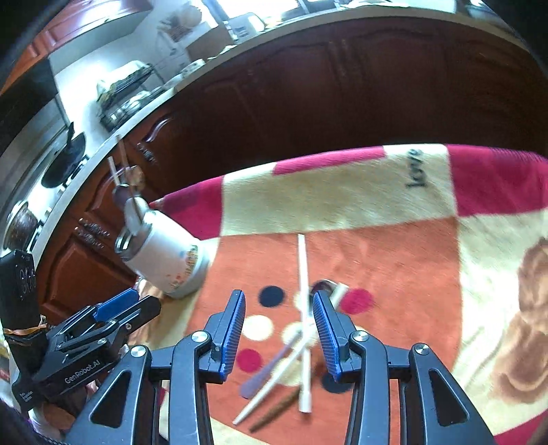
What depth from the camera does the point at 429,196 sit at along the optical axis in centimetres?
19.4

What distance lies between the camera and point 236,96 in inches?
31.62

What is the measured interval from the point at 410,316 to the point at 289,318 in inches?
5.12

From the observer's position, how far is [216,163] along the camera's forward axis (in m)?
1.166

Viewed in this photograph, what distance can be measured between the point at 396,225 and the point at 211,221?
0.289 metres

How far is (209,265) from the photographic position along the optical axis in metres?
0.325

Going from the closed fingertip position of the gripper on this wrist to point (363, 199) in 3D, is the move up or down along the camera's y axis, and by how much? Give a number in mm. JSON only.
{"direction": "up", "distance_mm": 90}

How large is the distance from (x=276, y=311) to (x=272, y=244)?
3.73 inches

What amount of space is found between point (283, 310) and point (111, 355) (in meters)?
0.182

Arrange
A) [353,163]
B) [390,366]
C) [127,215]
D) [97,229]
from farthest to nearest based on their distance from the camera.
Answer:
[97,229], [127,215], [353,163], [390,366]

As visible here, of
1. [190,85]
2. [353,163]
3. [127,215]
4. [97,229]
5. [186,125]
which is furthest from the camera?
[186,125]

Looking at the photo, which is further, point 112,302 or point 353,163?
point 353,163

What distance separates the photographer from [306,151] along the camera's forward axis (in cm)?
100.9

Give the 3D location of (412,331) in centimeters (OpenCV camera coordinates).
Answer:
(13.1, 8.4, 15.9)

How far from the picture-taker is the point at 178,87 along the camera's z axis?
773 millimetres

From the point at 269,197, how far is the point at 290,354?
0.692 ft

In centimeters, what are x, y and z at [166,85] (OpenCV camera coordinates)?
(-72.1, -104.1, 96.2)

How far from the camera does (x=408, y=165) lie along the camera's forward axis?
0.678 feet

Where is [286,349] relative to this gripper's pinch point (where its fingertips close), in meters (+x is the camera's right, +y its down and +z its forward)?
(0.010, 0.077, 0.076)

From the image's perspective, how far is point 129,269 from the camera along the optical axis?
0.733 m

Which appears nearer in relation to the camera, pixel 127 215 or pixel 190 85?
pixel 127 215

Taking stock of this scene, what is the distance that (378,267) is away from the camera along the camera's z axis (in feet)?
0.690

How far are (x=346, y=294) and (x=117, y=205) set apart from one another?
0.337 m

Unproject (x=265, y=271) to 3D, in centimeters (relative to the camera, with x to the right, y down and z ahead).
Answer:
(-1.3, 3.6, 27.3)

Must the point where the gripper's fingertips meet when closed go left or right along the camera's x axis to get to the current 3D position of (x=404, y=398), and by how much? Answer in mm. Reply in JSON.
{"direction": "right", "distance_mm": 48}

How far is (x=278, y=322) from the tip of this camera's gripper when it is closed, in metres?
0.111

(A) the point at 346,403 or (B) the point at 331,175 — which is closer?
(A) the point at 346,403
